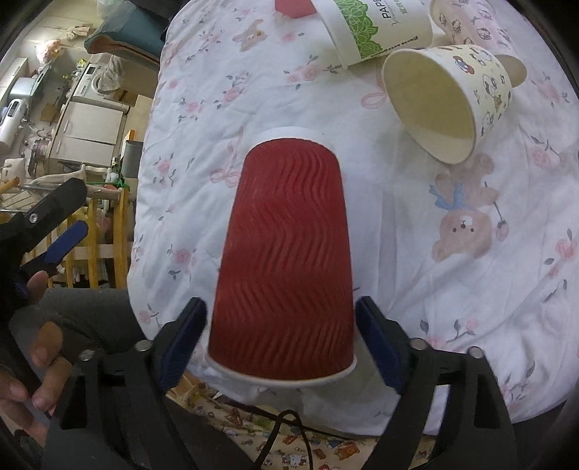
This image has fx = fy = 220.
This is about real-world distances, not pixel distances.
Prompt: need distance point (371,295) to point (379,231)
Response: About 4.1 cm, straight-line.

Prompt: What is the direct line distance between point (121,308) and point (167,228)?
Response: Close to 16.7 cm.

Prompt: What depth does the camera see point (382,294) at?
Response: Roughly 12.7 cm from the viewpoint.

